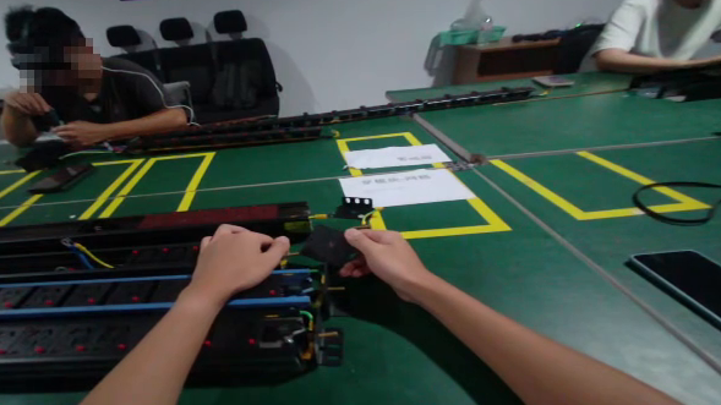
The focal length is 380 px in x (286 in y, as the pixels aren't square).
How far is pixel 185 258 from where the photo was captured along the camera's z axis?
1.566 feet

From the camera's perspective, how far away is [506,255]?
0.533 m

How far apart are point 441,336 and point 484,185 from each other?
1.350 feet

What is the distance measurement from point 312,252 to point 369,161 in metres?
0.412

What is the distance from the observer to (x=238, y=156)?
0.906 m

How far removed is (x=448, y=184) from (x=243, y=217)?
1.261 feet

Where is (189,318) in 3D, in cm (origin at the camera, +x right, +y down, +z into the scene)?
(-15.3, 13.9, 32.0)

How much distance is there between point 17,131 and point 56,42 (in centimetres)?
37.1

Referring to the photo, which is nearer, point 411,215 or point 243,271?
point 243,271

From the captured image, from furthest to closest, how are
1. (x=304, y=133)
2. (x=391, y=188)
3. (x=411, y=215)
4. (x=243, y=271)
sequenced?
(x=304, y=133), (x=391, y=188), (x=411, y=215), (x=243, y=271)

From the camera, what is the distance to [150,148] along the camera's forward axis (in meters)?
0.965

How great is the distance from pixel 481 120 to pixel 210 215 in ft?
2.804

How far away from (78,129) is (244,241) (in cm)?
92.9

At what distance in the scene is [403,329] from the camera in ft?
1.372

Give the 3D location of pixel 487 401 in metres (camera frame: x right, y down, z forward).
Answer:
(0.103, 0.222, 0.342)

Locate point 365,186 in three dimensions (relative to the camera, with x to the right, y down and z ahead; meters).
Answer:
(0.004, -0.039, 0.731)

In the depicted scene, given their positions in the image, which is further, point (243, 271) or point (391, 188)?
point (391, 188)

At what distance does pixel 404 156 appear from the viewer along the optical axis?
0.863 meters

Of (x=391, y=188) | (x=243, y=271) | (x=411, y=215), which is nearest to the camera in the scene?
(x=243, y=271)

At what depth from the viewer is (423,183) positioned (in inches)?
29.02

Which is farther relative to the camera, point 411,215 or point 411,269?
point 411,215

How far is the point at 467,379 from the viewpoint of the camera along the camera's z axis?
1.181 ft

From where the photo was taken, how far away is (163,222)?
0.520 m
